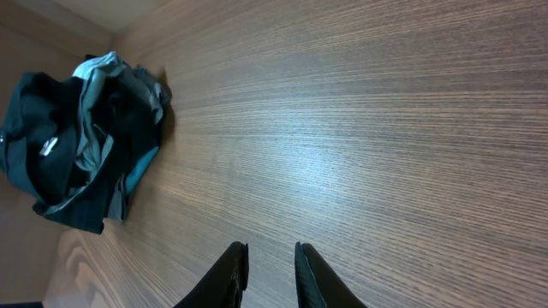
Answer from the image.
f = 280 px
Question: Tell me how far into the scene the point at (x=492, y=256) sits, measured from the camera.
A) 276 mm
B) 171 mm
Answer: B

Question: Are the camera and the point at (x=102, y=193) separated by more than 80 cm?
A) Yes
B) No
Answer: B

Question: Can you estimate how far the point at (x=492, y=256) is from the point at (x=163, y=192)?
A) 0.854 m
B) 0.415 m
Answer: B

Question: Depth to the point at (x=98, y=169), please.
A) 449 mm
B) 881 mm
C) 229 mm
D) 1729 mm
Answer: A

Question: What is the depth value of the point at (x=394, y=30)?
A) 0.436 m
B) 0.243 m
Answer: B

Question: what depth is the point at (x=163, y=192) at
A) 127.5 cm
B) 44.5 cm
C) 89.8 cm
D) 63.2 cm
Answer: B

